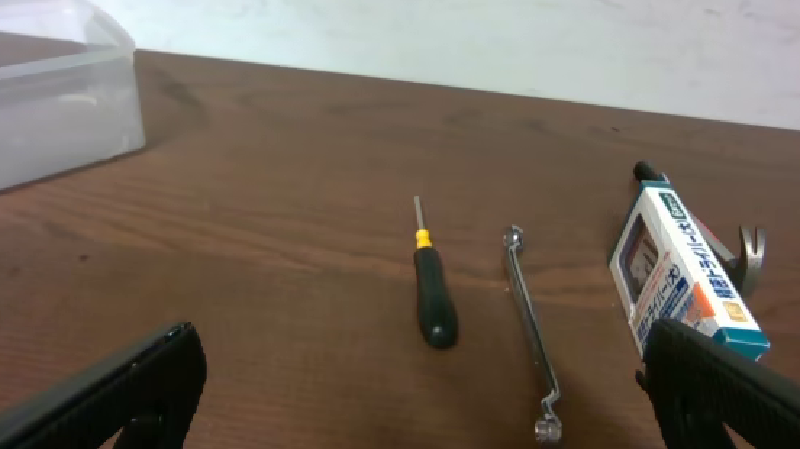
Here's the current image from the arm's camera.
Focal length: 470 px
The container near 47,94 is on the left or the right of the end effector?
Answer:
Left.
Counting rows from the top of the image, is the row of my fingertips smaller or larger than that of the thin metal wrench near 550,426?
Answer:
Smaller.
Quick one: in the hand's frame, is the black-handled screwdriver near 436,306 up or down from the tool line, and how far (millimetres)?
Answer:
Down by 119 millimetres.
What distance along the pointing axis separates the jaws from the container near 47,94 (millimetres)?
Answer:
270 millimetres.
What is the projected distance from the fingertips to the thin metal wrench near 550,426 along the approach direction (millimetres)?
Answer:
103 millimetres.
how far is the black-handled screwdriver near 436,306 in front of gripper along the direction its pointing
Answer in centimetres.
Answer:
16.4 centimetres.
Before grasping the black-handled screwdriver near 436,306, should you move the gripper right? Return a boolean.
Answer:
True
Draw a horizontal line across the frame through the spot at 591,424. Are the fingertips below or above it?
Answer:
Above.
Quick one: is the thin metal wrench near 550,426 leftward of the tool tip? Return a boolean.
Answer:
False
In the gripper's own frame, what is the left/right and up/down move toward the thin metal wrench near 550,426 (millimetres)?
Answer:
Right by 72 millimetres, then down by 149 millimetres.
